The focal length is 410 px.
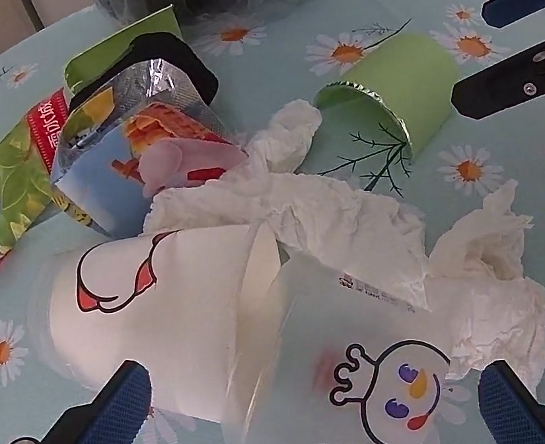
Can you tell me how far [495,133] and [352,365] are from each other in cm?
19.9

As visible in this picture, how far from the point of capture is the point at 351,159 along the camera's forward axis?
0.759 feet

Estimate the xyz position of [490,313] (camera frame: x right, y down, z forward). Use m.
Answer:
(0.080, 0.033, 0.133)

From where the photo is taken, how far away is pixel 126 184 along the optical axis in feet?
0.639

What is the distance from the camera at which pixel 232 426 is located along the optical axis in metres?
0.115

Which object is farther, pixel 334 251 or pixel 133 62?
pixel 133 62

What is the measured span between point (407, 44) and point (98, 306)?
226 mm

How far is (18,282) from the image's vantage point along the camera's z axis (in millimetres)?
222

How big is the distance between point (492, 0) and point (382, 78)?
3.55 inches

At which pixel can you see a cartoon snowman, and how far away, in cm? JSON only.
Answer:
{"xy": [340, 382], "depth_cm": 10.5}

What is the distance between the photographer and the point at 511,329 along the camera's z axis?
0.134 m

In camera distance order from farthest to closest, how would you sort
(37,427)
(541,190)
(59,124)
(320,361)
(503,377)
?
1. (59,124)
2. (541,190)
3. (37,427)
4. (320,361)
5. (503,377)

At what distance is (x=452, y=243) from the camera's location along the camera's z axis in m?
0.159

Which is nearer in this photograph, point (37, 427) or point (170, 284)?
point (170, 284)

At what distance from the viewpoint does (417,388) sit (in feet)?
0.336

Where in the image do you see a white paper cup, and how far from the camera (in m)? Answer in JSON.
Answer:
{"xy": [154, 303], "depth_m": 0.133}

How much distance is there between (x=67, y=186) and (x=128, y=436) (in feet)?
0.412

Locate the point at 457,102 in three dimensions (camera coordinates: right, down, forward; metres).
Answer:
(0.076, -0.051, 0.152)

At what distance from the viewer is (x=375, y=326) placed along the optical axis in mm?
114
